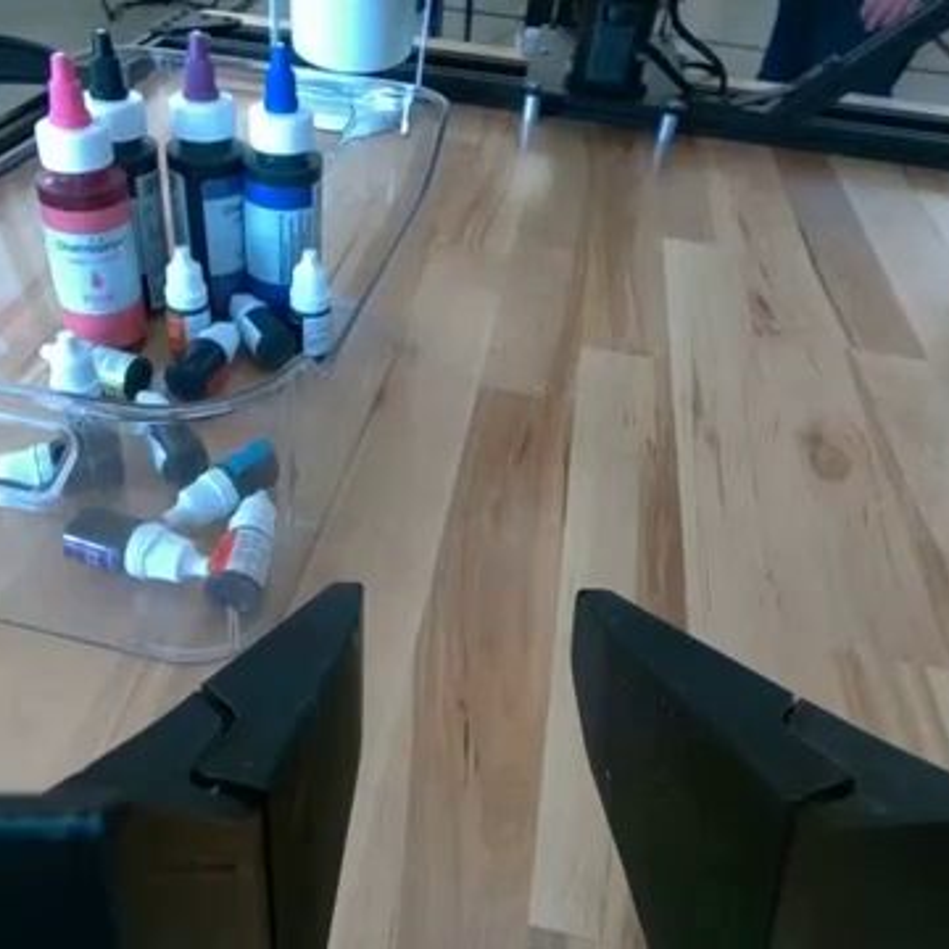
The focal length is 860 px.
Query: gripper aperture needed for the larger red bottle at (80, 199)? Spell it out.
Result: three centimetres
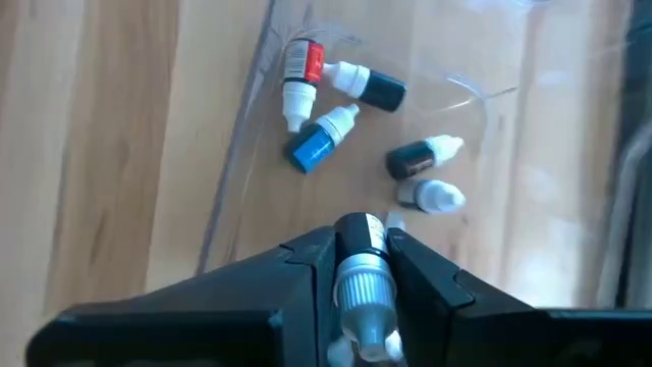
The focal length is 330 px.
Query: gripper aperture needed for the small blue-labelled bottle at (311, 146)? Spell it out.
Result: two centimetres
